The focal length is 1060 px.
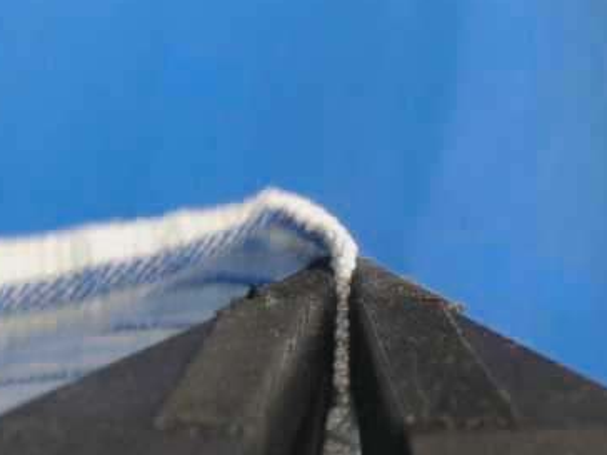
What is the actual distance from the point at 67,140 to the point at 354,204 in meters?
0.09

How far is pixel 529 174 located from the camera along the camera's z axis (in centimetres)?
37.2

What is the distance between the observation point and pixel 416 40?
379mm

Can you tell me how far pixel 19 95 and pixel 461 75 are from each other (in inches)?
6.08

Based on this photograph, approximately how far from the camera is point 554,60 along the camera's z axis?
398 millimetres

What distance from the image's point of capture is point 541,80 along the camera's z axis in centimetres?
39.2

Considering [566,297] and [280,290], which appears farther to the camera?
[566,297]

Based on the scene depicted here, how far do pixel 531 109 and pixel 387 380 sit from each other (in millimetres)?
294

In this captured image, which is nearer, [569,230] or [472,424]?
[472,424]

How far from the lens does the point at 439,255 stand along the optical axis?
346 mm

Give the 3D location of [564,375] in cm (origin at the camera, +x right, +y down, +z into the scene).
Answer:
(2.7, 1.5, 10.7)

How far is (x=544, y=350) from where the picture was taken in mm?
345

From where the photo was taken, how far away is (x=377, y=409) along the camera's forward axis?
11.5 centimetres

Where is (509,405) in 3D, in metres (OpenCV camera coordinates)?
(0.019, 0.017, 0.097)

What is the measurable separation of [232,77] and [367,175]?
54 millimetres

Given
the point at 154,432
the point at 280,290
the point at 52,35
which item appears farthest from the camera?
the point at 52,35

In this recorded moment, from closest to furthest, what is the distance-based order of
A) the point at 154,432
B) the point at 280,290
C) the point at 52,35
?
the point at 154,432
the point at 280,290
the point at 52,35

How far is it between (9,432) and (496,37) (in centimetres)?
33.2

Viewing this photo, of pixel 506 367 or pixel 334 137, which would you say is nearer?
pixel 506 367

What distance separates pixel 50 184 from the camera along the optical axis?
1.017 ft

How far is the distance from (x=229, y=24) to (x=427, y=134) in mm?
77

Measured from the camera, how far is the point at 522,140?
14.87 inches

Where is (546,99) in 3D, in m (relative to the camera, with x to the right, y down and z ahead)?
(0.089, -0.047, 0.389)
